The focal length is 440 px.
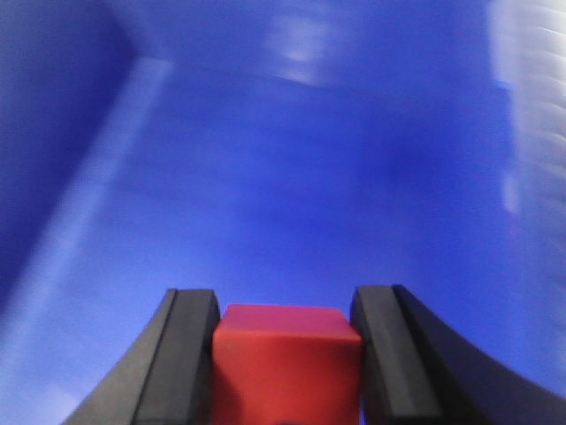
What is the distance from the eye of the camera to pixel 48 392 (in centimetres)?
31.5

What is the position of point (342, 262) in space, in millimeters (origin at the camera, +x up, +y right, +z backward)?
(-51, 48, -348)

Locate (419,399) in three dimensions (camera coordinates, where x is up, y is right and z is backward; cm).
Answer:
(-3.5, 2.4, -7.6)

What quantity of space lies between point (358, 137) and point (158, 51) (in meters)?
0.222

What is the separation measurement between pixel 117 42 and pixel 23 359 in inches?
11.43

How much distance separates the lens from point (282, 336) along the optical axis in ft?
0.326

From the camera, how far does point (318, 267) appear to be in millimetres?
346

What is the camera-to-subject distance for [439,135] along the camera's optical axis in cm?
38.3

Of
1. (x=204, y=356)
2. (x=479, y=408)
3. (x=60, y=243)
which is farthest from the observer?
(x=60, y=243)

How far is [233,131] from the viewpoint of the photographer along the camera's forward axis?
1.375 feet

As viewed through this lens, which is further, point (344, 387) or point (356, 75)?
point (356, 75)

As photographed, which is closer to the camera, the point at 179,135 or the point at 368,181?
the point at 368,181

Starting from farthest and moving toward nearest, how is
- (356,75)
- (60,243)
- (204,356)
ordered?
1. (356,75)
2. (60,243)
3. (204,356)

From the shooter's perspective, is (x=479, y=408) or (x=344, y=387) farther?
(x=344, y=387)

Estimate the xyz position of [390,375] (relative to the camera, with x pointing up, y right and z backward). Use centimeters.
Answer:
(-3.3, 2.0, -8.1)

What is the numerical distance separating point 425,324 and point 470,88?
0.263 meters

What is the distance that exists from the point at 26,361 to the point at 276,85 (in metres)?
0.317

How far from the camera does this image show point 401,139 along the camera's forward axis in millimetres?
401

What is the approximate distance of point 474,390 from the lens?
68 millimetres

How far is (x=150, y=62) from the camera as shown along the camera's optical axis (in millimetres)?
459

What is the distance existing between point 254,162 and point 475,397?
1.132ft

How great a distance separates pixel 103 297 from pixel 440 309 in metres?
0.257

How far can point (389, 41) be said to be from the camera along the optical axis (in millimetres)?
366
